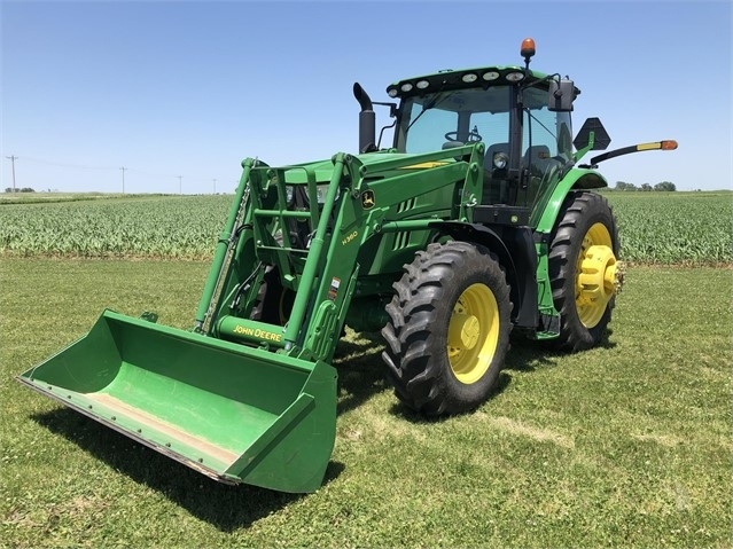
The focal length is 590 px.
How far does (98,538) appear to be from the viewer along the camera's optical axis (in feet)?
10.2

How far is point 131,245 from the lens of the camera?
1634 centimetres

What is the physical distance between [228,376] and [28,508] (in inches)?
54.0

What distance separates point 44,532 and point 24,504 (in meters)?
0.36

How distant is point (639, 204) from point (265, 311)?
119 feet

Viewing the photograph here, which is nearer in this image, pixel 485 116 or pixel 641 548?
pixel 641 548

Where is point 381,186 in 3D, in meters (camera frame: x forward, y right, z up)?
(4.76, 0.12, 0.71)

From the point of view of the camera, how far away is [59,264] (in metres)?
14.2

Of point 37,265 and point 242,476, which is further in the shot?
point 37,265

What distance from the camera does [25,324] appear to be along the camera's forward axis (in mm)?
7715

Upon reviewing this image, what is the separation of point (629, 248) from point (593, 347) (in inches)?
391

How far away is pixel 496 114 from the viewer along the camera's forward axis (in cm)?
582

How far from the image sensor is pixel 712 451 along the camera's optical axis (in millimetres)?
4117

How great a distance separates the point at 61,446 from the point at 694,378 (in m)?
5.53

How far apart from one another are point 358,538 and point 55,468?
6.85 feet

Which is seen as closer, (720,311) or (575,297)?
(575,297)

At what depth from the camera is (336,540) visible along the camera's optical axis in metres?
3.10

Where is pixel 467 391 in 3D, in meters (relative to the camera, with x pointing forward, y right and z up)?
(4.69, 0.80, -0.93)

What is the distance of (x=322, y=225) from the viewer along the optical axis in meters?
4.25

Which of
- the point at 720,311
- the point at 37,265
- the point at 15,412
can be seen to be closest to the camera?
the point at 15,412

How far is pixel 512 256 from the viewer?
5.63m

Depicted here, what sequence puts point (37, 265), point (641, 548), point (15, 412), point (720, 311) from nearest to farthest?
point (641, 548)
point (15, 412)
point (720, 311)
point (37, 265)

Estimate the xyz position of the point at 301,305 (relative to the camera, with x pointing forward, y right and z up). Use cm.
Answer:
(412, -46, -22)
